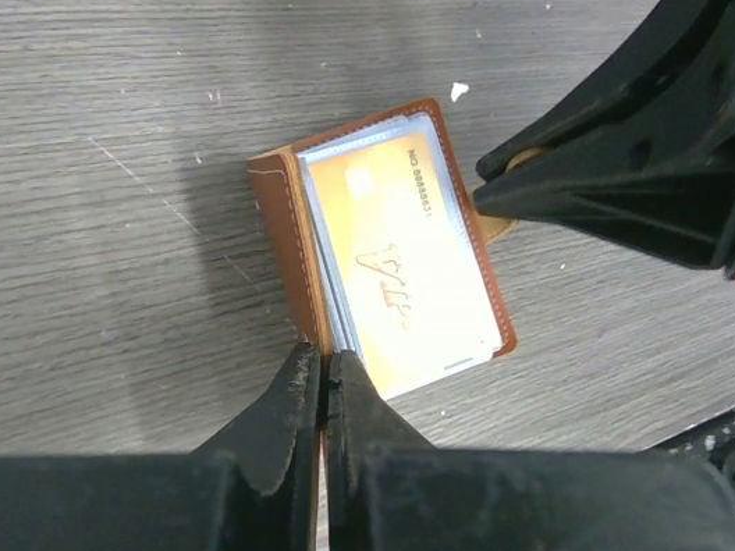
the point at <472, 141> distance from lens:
26 cm
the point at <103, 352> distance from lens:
19 cm
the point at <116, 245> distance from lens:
19 cm
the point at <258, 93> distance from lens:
21 cm
